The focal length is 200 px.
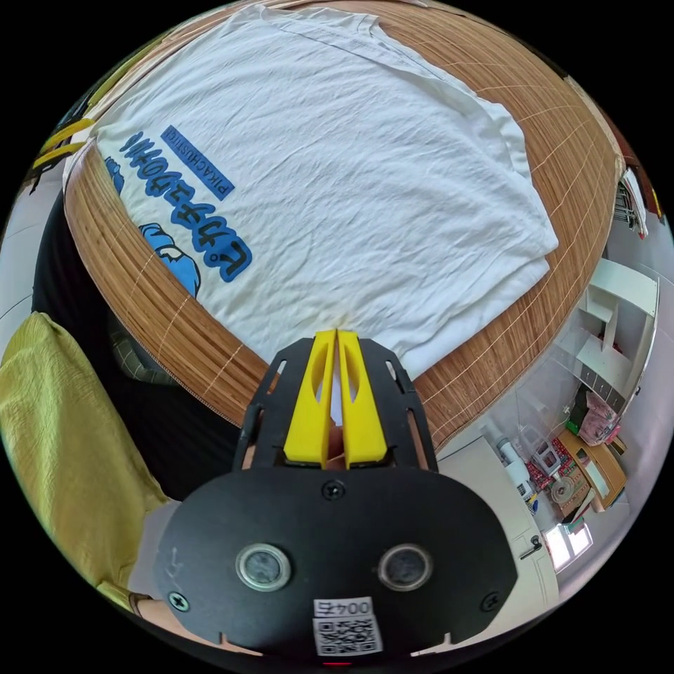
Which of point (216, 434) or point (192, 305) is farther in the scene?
point (216, 434)

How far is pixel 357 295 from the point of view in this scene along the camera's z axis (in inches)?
8.90

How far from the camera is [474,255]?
21.6cm

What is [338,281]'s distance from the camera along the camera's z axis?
0.218m

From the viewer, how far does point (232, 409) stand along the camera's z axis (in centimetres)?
24.8

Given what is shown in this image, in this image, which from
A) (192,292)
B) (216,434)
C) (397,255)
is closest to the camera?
(192,292)

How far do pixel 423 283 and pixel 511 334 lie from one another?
229 mm

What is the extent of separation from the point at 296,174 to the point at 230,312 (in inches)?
6.83

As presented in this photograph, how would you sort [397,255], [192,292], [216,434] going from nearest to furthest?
[192,292]
[397,255]
[216,434]

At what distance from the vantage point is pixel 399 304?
0.772ft

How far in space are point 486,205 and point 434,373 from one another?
268mm

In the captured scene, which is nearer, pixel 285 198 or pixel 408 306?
pixel 285 198

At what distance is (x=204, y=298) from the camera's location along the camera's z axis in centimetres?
18.2

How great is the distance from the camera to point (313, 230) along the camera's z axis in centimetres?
19.7

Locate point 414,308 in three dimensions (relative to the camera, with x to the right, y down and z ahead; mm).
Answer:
(98, -43, 238)

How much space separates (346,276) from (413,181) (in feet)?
0.486

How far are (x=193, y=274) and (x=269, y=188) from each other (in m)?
0.128

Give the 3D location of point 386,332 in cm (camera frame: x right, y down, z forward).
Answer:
(6.2, -1.3, 24.4)

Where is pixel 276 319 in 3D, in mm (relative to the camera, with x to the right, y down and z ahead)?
(-71, -27, 216)

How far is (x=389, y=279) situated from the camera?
224 mm

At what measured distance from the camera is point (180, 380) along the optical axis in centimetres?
23.3

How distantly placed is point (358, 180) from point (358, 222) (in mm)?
52
